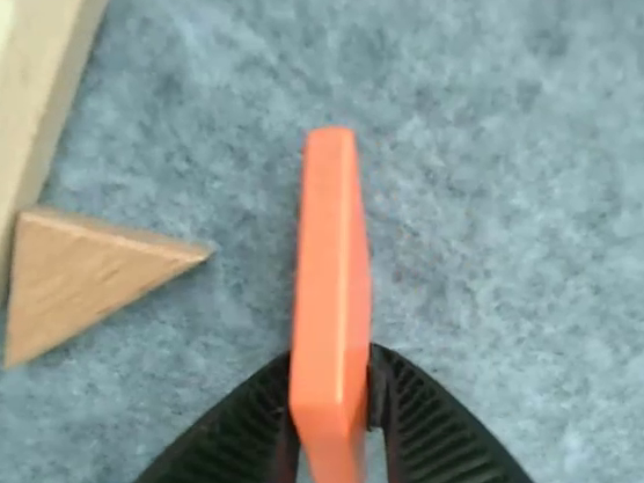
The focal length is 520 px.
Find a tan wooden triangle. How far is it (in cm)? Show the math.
Location: (78, 278)
Endpoints: (50, 208), (111, 313)
Apparent span = sqrt((111 - 50)**2 + (313 - 208)**2) = 121 px
Real span ~ 2.9 cm
Depth = focal length * real span / apparent span = 520 * 2.9 / 121 = 12.5 cm
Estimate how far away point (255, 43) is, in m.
0.125
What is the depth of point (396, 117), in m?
0.128
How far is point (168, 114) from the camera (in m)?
0.127
